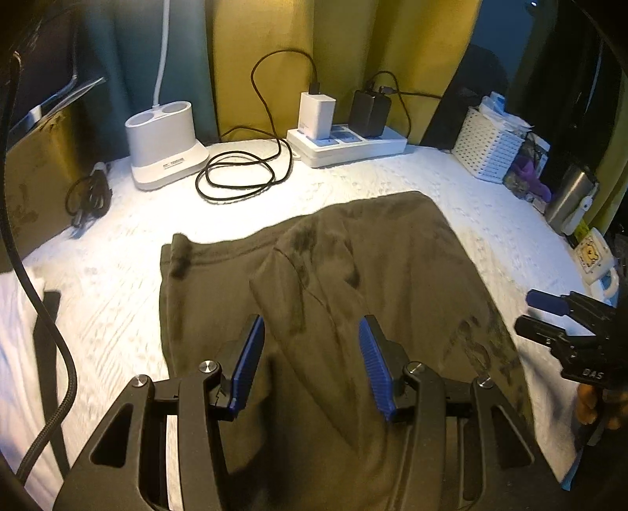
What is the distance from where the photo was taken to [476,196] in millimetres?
311

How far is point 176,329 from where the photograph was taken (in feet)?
0.42

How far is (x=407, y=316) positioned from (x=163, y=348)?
171mm

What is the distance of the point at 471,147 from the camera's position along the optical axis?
1.114 ft

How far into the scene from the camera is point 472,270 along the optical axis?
0.19m

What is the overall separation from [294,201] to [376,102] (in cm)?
18.4

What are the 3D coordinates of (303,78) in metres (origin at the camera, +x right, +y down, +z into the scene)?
(-0.011, -0.227, 0.241)

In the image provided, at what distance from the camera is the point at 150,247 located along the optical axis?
7.08 inches

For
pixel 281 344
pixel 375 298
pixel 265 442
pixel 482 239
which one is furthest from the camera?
pixel 482 239

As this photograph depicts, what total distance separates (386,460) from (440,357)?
8.3cm

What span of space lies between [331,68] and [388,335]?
0.32 m

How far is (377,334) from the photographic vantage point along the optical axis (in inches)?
3.82

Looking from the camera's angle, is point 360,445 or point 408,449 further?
point 360,445

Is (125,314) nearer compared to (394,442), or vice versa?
(394,442)

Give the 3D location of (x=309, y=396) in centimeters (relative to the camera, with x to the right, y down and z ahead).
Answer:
(-0.2, 7.7, 11.9)

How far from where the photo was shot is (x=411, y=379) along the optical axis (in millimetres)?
71

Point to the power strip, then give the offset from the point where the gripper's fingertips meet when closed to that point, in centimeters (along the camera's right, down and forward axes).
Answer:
(349,144), offset (5.0, -18.6, 15.8)

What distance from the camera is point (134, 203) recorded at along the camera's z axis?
0.21m
